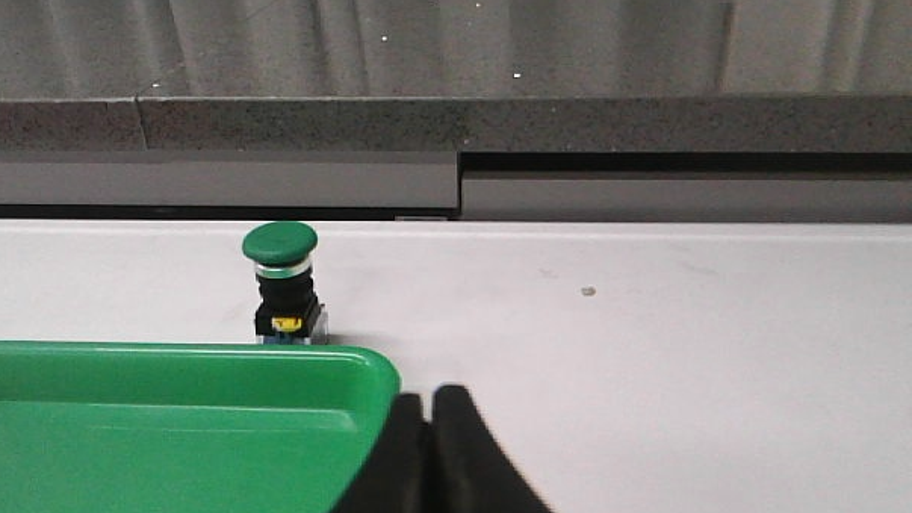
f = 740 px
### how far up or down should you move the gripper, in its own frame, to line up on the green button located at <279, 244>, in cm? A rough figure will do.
Down: 6 centimetres

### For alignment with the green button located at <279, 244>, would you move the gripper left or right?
Left

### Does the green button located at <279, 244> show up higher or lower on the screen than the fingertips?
Higher

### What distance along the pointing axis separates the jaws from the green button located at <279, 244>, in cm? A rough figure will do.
25 centimetres

